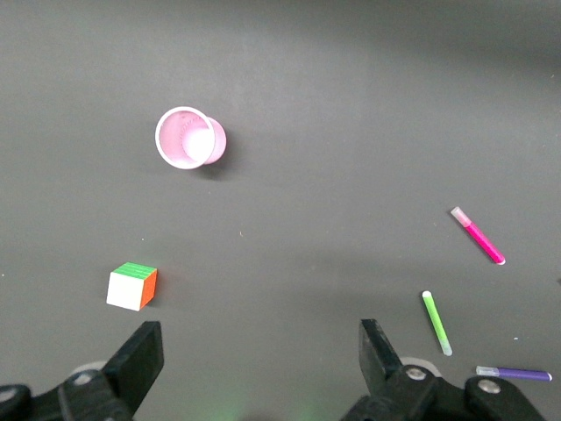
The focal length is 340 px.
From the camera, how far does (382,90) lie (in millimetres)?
566

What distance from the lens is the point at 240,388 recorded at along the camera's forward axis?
0.681 m

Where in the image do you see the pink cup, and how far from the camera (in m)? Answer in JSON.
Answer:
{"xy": [189, 137], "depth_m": 0.589}

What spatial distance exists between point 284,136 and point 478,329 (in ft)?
1.655

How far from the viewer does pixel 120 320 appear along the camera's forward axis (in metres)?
0.672

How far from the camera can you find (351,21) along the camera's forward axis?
1.803ft

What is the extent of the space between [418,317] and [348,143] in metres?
0.347

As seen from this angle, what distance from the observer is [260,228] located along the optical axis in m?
0.620

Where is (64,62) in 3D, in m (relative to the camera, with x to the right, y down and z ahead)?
(-0.383, -0.265, 0.589)

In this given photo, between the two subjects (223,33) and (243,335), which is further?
(243,335)

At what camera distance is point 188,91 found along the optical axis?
58.5 cm

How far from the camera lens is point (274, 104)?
0.580 m

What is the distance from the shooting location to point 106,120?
1.977 ft

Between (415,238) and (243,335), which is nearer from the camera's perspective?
(415,238)

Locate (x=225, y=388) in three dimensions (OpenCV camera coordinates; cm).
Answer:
(-11.6, 35.1, 68.3)

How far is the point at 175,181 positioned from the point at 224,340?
0.321 metres

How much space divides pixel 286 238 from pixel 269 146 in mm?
167
